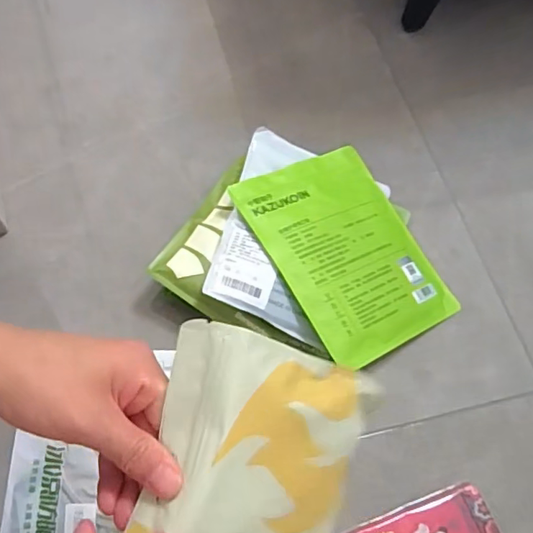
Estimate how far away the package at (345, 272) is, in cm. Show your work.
Opposite edges: (286, 166), (400, 346)
True size: about 21.1 cm
Size in the image = sqrt((400 - 286)^2 + (346 - 166)^2) = 213 px
Focal length: about 540 px
Depth = focal length * true size / size in the image = 540 * 21.1 / 213 = 53.5 cm
